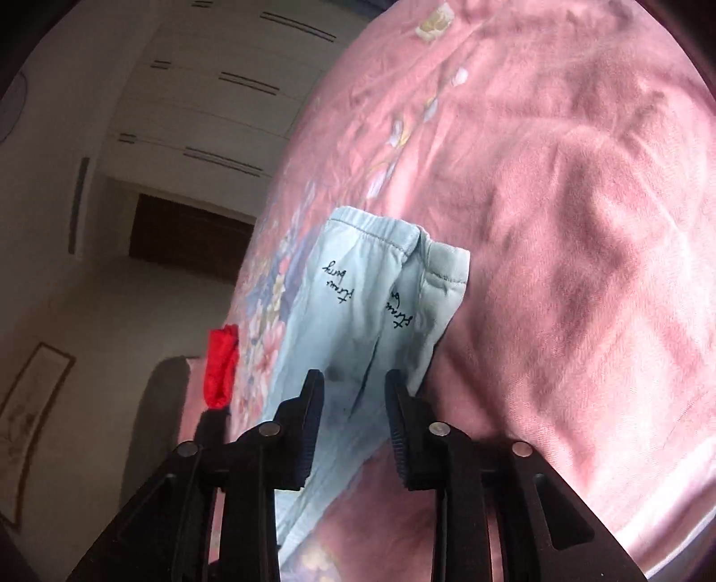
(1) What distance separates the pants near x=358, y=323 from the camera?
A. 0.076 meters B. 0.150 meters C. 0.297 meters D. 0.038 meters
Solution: B
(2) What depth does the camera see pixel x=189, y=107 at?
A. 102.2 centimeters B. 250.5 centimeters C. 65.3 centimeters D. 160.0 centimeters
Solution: D
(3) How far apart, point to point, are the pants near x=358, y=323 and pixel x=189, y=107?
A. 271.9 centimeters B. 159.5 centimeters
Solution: A
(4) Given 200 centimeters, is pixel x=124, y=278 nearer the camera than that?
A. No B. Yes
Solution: A
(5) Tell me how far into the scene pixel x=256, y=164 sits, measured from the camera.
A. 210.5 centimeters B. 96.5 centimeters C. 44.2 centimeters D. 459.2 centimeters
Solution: A
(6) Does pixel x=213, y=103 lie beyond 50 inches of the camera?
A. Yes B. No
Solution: A
